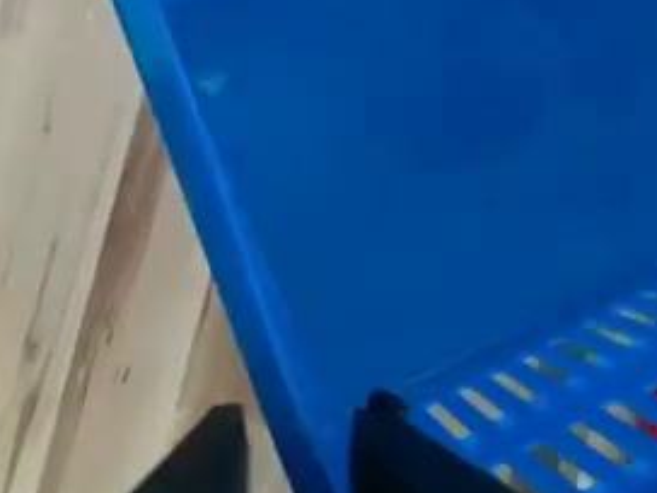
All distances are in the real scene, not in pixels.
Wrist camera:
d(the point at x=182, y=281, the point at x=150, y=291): 13 mm
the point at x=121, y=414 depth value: 287 mm
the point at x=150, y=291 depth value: 291 mm
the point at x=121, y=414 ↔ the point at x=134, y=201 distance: 80 mm
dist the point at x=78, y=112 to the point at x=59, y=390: 101 mm
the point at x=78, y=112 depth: 278 mm
